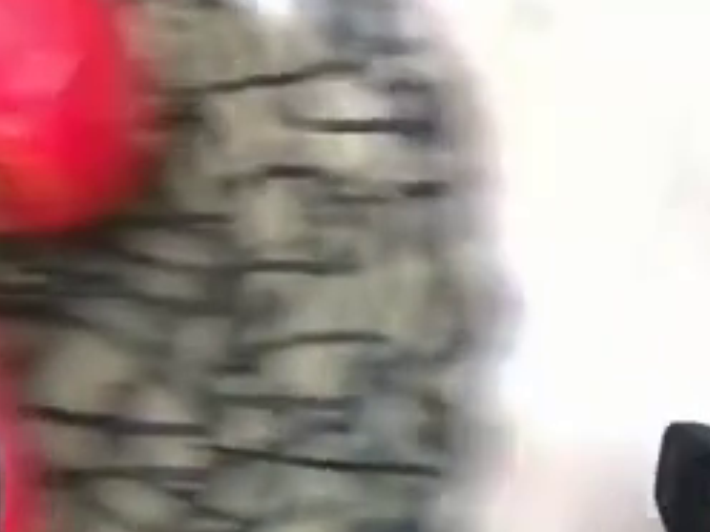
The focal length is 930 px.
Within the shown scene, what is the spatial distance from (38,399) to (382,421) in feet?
0.331

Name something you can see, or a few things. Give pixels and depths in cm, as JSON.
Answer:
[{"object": "basket", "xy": [264, 499], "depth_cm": 25.9}]

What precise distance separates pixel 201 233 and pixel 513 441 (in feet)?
0.362

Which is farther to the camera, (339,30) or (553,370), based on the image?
(339,30)

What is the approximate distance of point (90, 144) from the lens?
22.7 centimetres

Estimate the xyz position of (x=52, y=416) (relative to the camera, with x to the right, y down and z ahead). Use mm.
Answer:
(-89, 44, 261)

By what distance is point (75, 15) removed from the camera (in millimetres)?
221

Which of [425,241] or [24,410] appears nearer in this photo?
[24,410]

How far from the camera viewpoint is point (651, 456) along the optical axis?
10.76 inches

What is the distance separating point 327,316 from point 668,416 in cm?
10.2

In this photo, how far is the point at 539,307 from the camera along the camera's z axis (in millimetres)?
285

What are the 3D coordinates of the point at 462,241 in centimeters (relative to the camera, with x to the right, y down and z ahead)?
(3.2, -0.7, 29.0)

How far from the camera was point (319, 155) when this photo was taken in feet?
0.965

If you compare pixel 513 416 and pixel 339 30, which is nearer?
pixel 513 416

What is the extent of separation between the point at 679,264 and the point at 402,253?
8.3 centimetres

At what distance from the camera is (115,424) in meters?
0.262

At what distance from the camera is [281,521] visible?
10.15 inches

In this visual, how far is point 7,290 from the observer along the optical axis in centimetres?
27.0
